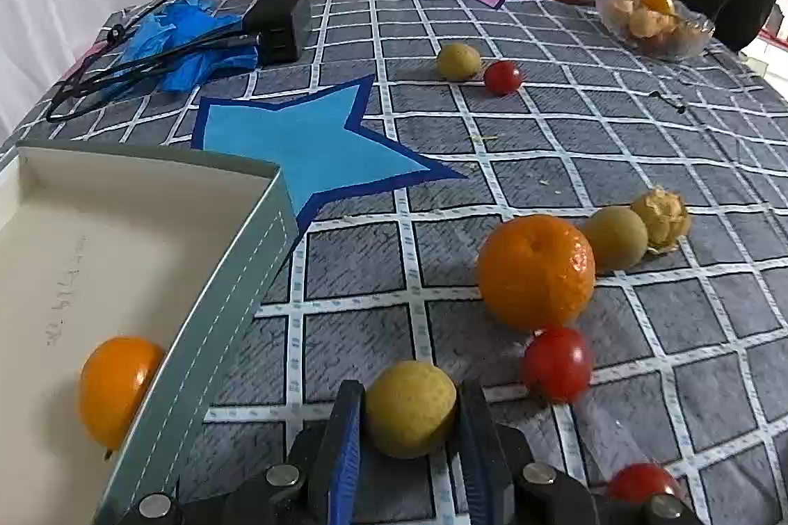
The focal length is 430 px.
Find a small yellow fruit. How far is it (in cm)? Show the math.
Position in the image: (409, 403)
Edges: (410, 360), (410, 457)
Apparent size = 457 − 360 = 97 px
True size ≈ 2.6 cm
Distance = focal length × true size / apparent size = 430 × 2.6 / 97 = 11.5 cm
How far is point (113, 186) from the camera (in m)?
0.170
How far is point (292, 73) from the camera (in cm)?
25.2
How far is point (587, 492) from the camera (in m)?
0.068
